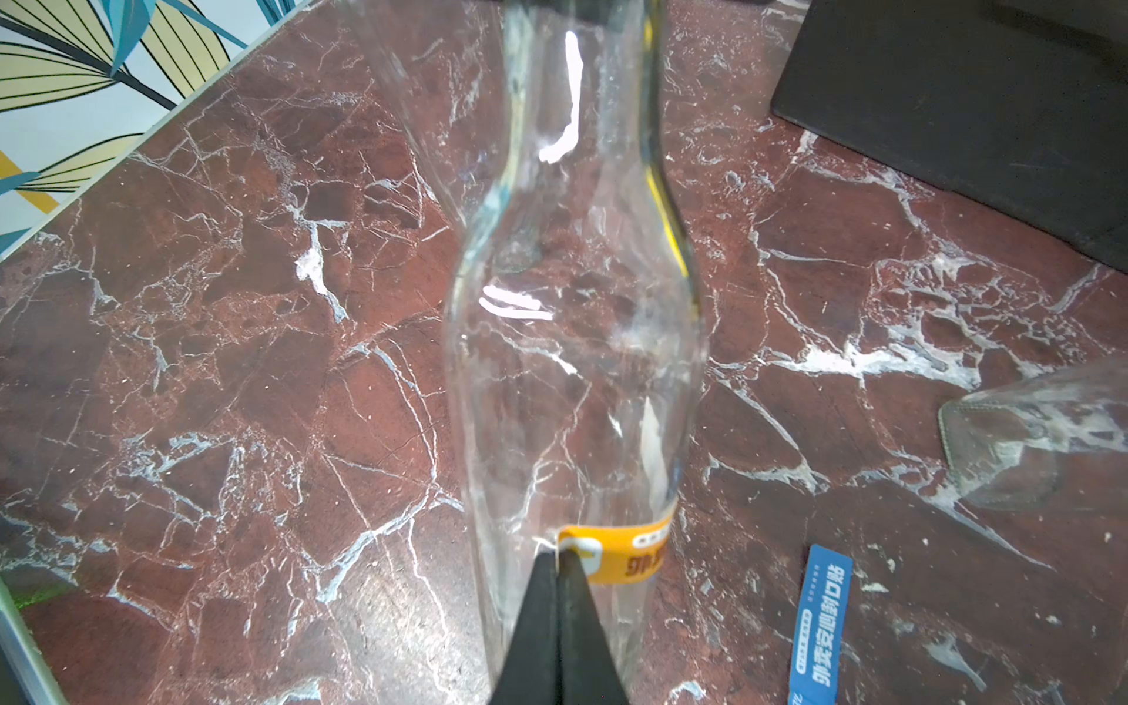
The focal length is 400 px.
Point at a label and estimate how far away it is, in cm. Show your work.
Pixel: (820, 620)
Edges: (797, 624), (842, 630)
Size in pixels = sqrt((842 - 797)^2 + (630 - 624)^2) = 45 px
True size ≈ 2.1 cm
Distance = focal length * true size / size in pixels = 400 * 2.1 / 45 = 18.7 cm
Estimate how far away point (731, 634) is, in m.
0.199
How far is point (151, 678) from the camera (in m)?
0.216
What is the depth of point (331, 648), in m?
0.213
